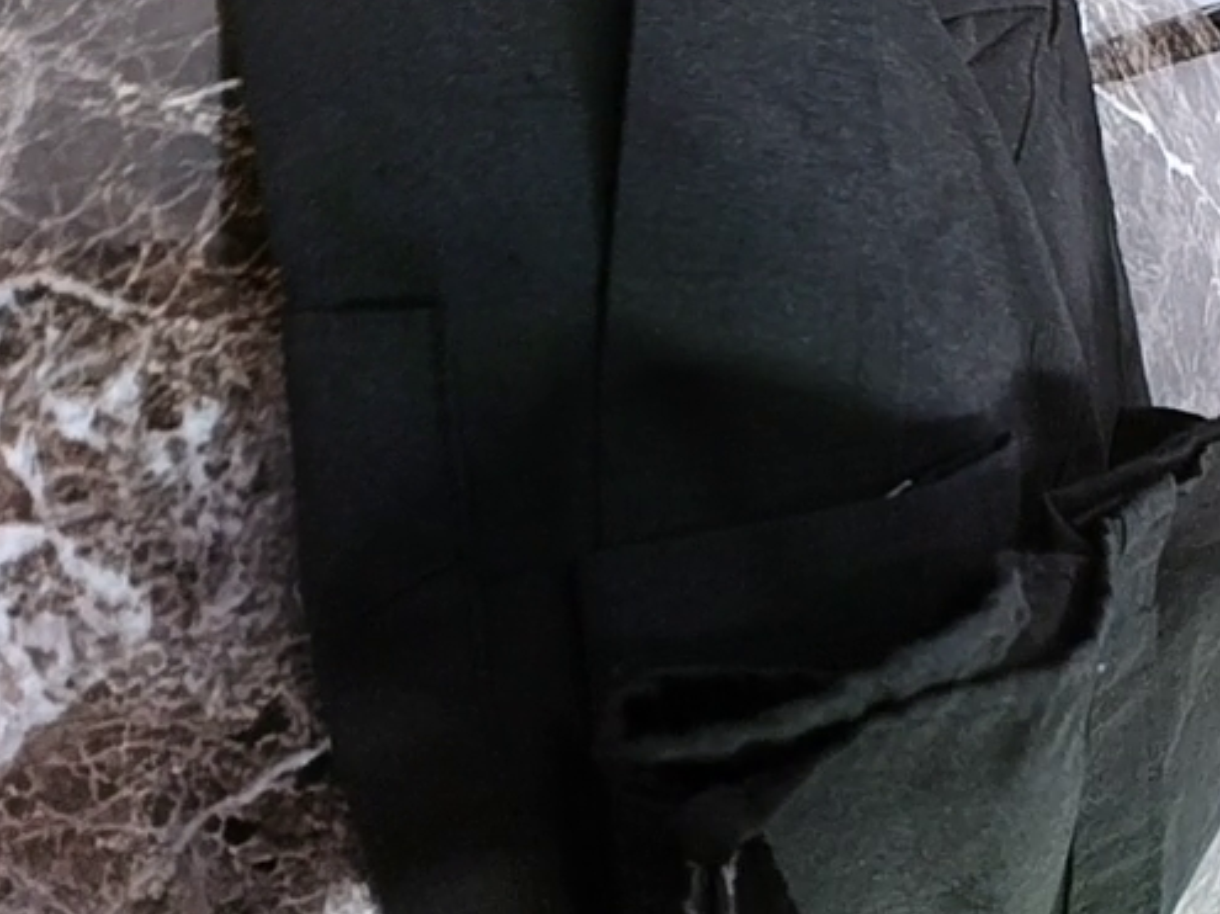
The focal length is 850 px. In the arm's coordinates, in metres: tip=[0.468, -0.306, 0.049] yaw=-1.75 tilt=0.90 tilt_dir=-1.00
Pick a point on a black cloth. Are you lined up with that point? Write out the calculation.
Black cloth: at (767, 631)
Spot straight below the gripper: (614, 809)
Offset right in the image ≈ 0.023 m
Offset up in the image ≈ 0.024 m
Image right, in the arm's axes = (cos(yaw), sin(yaw)) = (cos(-1.75), sin(-1.75)) = (-0.178, -0.984)
Image up, in the arm's axes = (-sin(yaw), cos(yaw)) = (0.984, -0.178)
Move = offset right × image right + offset up × image up = 0.023 × (-0.178, -0.984) + 0.024 × (0.984, -0.178) = (0.020, -0.027) m
Target = tip + move = (0.468, -0.306) + (0.020, -0.027) = (0.488, -0.333) m
Length of the move = √(0.020² + (-0.027)²) = 0.034 m
Lined up (within 0.02 m)? 0.034 ≥ 0.02, so no
